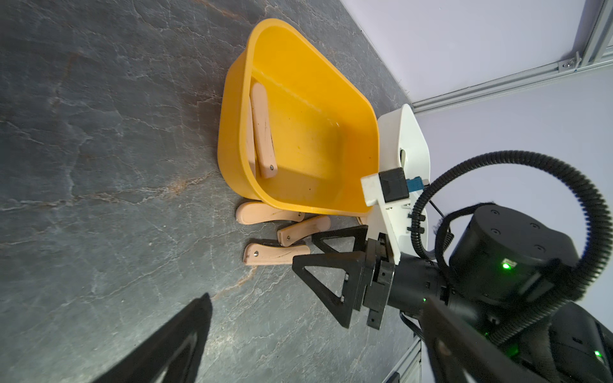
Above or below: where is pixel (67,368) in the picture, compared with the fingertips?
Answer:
below
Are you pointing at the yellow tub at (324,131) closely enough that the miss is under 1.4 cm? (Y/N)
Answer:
N
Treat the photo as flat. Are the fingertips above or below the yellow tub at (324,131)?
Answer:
below
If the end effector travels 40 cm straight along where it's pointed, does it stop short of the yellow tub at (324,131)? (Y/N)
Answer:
N
